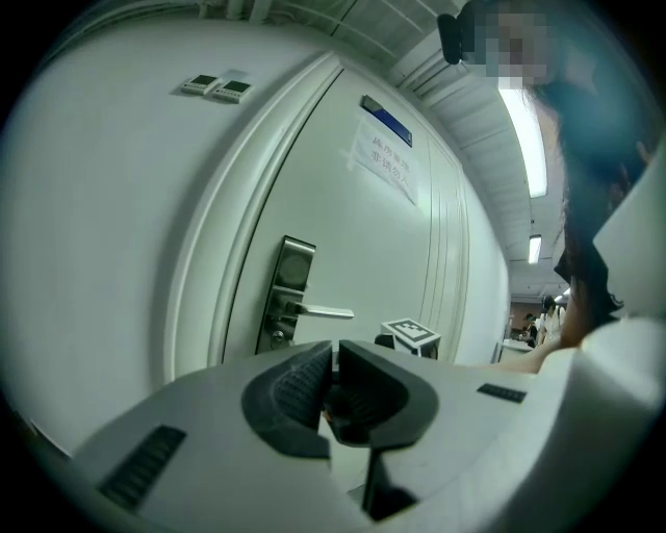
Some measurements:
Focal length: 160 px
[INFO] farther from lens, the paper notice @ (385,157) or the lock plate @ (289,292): the paper notice
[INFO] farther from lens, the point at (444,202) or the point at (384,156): the point at (444,202)
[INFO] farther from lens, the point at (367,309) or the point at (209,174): the point at (367,309)
